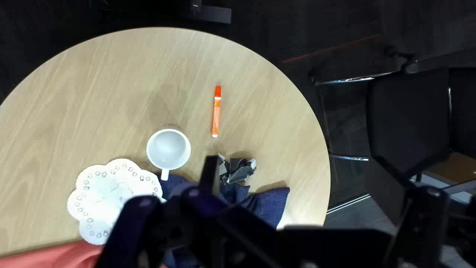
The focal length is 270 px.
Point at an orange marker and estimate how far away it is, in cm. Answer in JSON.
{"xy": [217, 105], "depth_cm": 69.3}
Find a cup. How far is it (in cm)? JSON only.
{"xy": [167, 149], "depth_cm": 67.3}
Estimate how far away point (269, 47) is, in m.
1.539
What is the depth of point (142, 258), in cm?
8.4
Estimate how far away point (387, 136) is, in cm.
121.2
